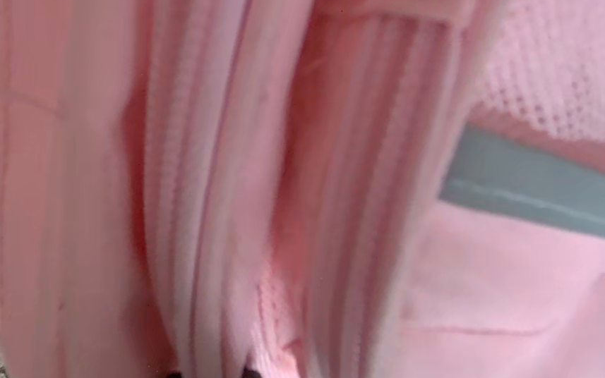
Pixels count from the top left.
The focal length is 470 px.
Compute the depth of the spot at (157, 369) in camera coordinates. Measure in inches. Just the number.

4

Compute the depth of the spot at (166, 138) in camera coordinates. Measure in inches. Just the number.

3

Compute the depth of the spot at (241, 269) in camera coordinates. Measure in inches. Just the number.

3

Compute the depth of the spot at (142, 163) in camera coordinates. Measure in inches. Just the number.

3

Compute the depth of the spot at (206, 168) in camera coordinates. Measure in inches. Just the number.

3

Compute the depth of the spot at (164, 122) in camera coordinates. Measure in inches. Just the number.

3

